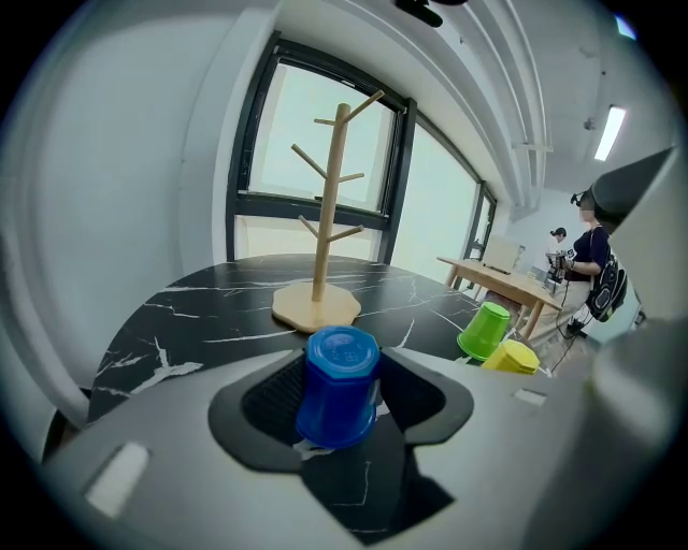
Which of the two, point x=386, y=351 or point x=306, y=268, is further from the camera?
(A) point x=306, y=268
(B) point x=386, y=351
A
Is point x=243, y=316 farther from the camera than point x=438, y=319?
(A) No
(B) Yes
A
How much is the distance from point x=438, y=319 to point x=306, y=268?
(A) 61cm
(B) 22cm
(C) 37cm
C
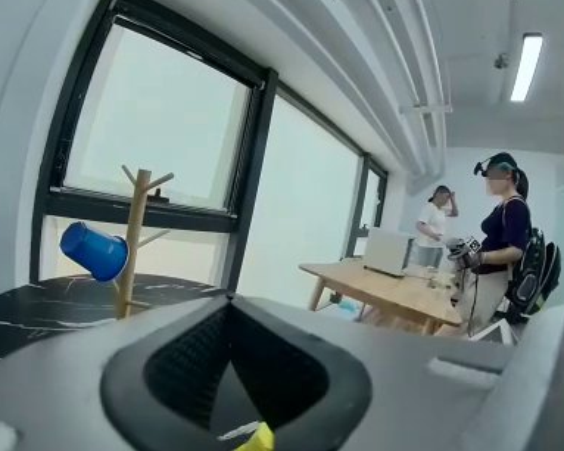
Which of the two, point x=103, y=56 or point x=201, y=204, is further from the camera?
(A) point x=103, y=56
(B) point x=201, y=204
B
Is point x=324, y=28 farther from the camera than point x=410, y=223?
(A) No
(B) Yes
A
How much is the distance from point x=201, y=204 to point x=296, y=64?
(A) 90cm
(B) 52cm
A
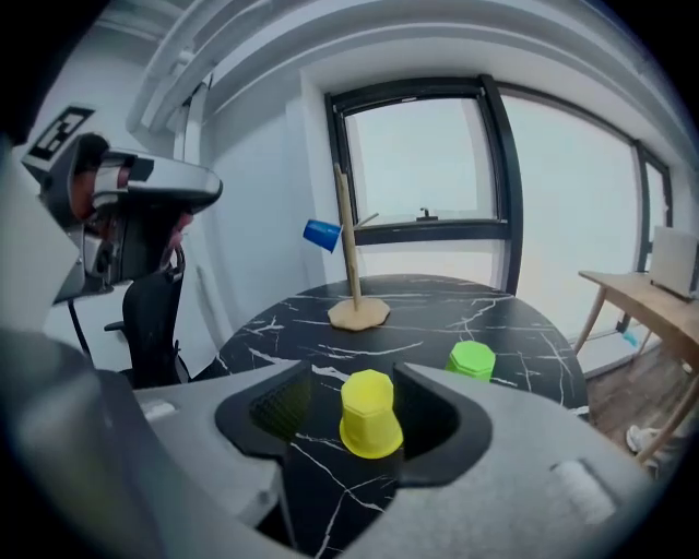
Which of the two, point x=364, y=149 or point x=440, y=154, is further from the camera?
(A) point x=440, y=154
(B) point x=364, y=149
B
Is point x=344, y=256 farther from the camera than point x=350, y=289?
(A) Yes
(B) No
A
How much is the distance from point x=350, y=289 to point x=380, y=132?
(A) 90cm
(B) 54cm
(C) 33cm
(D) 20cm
A
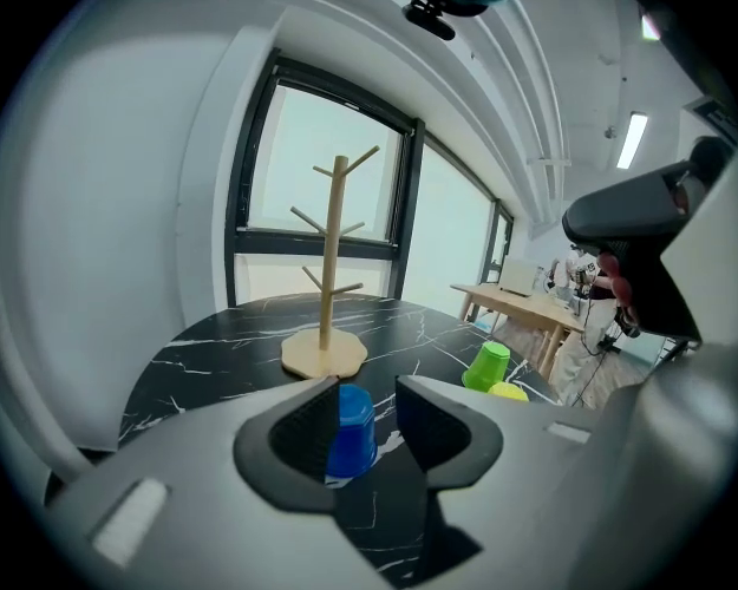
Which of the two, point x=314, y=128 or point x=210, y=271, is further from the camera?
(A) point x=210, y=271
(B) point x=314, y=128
B
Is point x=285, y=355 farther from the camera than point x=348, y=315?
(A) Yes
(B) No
B
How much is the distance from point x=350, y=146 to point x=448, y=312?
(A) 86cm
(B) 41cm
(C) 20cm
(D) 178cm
D
